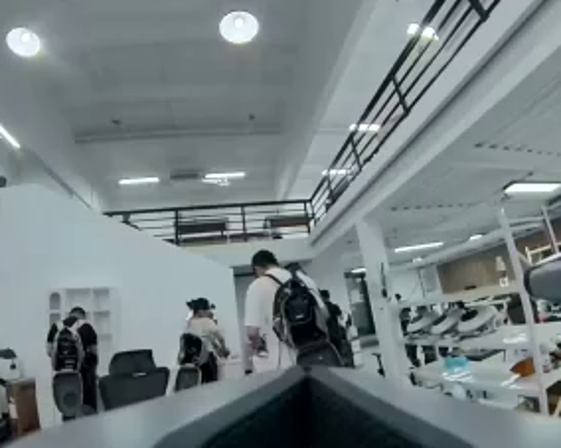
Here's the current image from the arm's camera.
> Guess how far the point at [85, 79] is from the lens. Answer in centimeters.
About 511.4 centimeters.
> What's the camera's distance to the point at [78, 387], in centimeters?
About 243.9 centimeters.
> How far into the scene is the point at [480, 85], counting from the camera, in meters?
About 1.797 meters.
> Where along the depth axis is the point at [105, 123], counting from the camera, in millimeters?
About 6428 millimeters.
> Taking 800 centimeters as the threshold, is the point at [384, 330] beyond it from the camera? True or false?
False.
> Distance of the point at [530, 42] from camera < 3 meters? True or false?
True.
